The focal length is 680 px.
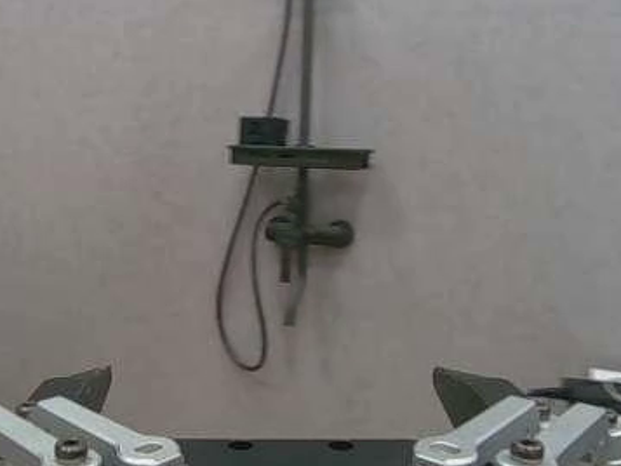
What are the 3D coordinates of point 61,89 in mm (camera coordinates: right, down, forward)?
(-641, -371, 1694)

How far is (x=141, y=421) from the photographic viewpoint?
173.7cm

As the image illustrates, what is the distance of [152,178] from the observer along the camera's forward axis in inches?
64.26

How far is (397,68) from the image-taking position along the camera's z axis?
140.0 centimetres

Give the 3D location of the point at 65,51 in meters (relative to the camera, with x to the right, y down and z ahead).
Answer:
(-0.625, -0.464, 1.674)

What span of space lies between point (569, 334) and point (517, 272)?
0.151 metres

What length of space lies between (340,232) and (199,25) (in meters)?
0.575

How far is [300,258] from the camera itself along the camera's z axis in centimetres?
146.8

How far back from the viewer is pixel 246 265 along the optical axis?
5.168 ft

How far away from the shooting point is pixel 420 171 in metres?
1.412

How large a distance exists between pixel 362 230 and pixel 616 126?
51.4 cm

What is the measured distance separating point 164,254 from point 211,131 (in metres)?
0.328

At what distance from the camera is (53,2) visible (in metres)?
1.667

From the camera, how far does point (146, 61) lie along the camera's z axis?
159.6cm

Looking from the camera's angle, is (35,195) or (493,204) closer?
(493,204)

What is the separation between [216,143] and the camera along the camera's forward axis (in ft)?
5.123

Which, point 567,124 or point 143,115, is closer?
point 567,124

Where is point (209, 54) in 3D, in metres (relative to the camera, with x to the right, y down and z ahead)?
(-0.232, -0.408, 1.537)

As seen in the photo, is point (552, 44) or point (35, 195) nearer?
point (552, 44)

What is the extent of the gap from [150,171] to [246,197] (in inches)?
10.48

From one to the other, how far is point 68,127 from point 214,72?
1.459ft
